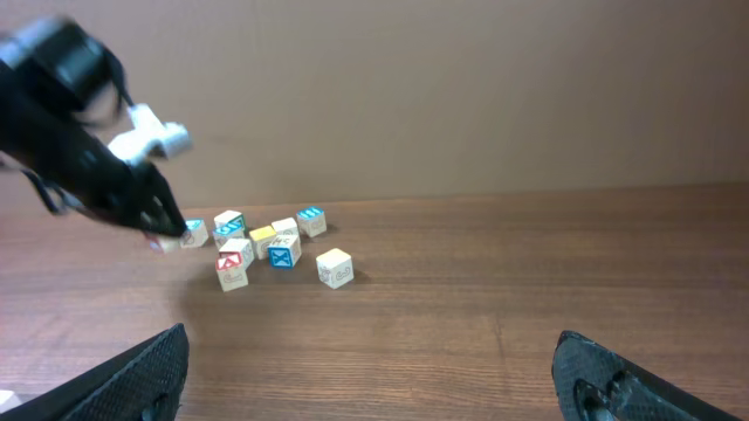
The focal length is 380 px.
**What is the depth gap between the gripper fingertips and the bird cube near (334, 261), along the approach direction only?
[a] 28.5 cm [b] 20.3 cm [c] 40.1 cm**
[a]

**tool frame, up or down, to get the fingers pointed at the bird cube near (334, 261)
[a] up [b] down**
[b]

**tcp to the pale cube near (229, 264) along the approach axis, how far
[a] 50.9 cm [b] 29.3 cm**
[b]

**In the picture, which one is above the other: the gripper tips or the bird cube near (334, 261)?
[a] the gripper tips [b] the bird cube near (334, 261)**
[b]

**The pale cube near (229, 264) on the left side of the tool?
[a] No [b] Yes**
[b]

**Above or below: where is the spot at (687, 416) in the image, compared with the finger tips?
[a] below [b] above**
[a]

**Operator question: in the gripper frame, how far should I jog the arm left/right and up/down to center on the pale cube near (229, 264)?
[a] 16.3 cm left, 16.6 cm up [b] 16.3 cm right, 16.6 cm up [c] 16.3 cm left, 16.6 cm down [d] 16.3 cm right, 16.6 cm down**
[c]

